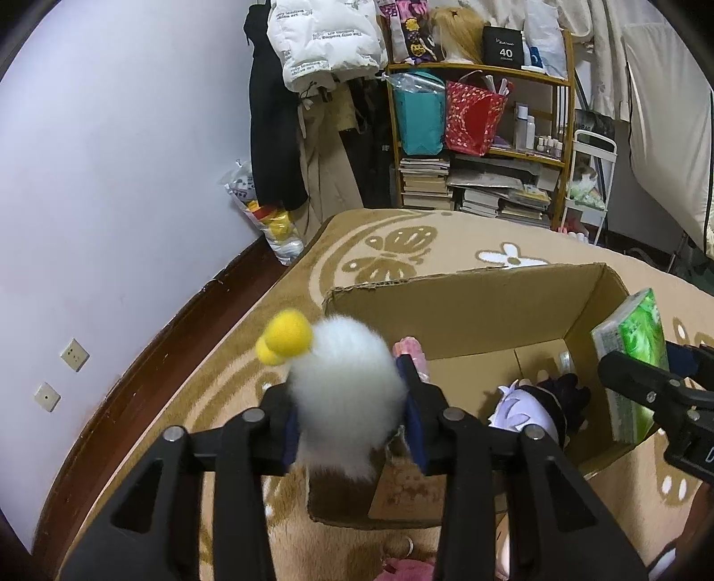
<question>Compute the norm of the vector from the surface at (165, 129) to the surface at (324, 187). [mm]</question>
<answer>The surface at (165, 129) and the surface at (324, 187) are 667 millimeters apart.</answer>
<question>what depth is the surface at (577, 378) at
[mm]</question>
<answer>The surface at (577, 378) has a depth from the camera of 179 millimeters.</answer>
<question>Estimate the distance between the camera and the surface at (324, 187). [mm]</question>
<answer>Seen from the camera, the surface at (324, 187) lies at a depth of 1034 millimeters.</answer>
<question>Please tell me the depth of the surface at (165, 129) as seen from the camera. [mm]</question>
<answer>The picture puts the surface at (165, 129) at a depth of 663 millimeters.</answer>
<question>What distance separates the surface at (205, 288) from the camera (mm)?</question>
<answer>In camera coordinates, the surface at (205, 288) has a depth of 1020 millimeters.</answer>
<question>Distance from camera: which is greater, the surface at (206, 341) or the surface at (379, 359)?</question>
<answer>Depth comparison of the surface at (206, 341) and the surface at (379, 359): the farther is the surface at (206, 341).</answer>
